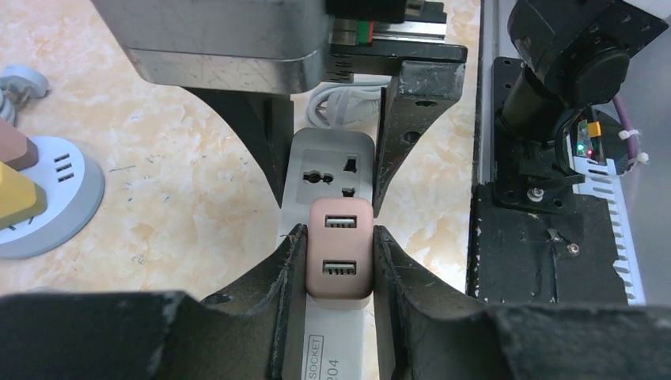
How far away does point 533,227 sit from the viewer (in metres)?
0.295

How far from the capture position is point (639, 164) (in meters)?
0.329

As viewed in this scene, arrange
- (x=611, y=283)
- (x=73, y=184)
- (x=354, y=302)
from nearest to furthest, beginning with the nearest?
(x=354, y=302)
(x=611, y=283)
(x=73, y=184)

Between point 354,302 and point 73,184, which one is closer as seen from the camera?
point 354,302

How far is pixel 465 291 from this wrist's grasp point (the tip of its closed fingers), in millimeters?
171

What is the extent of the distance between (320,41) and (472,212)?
28.2 centimetres

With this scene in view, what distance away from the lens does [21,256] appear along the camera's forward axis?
0.918 ft

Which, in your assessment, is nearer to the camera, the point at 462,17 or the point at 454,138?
the point at 454,138

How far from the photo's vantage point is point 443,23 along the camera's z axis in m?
0.111

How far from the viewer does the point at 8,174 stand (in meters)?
0.246

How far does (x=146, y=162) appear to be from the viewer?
1.095 feet

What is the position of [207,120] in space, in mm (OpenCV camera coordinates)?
(-141, -73, 361)

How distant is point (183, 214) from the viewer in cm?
30.5

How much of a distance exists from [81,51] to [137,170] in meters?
0.217

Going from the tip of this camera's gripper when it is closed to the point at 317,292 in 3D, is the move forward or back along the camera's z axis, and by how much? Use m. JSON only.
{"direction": "back", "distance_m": 0.025}

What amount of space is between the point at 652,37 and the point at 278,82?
28.4 centimetres

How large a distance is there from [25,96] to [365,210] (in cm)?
43.6

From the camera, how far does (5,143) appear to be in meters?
0.272

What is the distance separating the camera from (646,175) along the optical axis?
0.323 m

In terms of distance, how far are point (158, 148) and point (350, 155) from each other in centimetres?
24.1

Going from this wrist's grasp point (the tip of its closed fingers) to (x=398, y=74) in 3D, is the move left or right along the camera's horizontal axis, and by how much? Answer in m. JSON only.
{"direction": "right", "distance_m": 0.020}

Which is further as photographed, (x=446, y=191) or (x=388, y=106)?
(x=446, y=191)

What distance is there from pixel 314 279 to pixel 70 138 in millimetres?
361

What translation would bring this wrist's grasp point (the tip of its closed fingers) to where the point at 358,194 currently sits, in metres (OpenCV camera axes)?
(0.010, -0.017, 0.038)

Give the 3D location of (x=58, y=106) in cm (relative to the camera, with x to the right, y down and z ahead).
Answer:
(-31.2, -9.2, 37.2)

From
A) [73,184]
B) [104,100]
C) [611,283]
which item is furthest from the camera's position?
[104,100]

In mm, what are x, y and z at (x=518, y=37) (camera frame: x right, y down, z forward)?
(140, -120, 268)
